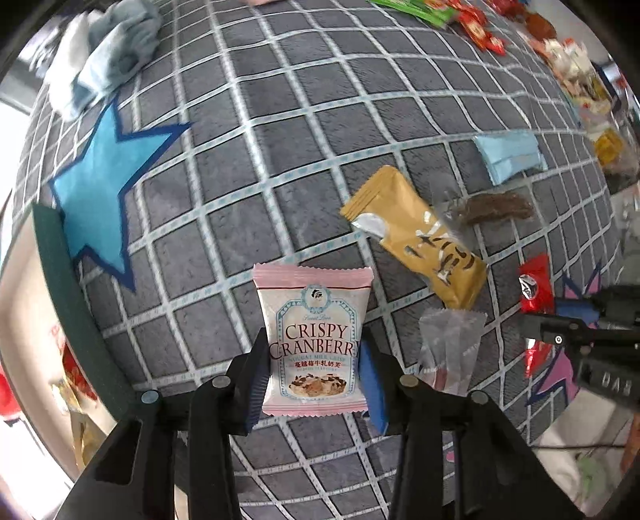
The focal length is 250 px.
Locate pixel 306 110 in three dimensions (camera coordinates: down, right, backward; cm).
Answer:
(-10.9, -0.5, -14.0)

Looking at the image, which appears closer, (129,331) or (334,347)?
(334,347)

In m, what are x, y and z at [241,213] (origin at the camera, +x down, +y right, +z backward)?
(-0.035, -0.045, -0.143)

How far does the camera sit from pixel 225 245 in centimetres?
14.4

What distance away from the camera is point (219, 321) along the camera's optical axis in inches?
5.77

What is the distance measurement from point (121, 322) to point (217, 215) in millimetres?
117

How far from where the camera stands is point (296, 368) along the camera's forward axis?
102 millimetres

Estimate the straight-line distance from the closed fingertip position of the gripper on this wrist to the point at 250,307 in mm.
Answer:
45

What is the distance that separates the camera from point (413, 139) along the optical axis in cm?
14.4

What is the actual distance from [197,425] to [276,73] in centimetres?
20.8

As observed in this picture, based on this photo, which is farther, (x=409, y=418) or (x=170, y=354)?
(x=170, y=354)

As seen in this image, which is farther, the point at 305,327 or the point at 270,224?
the point at 270,224

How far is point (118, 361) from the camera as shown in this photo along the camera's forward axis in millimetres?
145

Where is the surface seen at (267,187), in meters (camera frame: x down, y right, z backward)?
(-0.051, -0.029, -0.142)

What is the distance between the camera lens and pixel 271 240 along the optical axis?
14.5 cm

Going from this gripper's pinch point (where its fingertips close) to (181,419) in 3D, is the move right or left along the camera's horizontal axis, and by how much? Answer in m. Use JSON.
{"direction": "left", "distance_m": 0.042}

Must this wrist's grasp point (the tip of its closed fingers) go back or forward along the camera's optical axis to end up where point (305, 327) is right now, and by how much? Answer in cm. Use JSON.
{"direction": "back", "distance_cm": 2.9}

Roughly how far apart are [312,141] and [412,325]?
0.138 m

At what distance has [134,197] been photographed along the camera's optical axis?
13.8cm

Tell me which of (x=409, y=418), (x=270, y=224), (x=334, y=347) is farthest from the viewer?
(x=270, y=224)

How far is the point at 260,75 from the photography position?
13.7 centimetres

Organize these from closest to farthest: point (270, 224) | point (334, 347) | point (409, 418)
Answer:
point (409, 418) → point (334, 347) → point (270, 224)

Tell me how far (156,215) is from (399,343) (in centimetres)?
18.9

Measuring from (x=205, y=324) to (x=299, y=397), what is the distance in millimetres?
80

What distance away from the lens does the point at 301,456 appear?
15.6 cm

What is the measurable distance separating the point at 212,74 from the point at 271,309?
7.25 inches

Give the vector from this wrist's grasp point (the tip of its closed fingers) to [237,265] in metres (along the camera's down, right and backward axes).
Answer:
(-0.038, -0.047, -0.015)
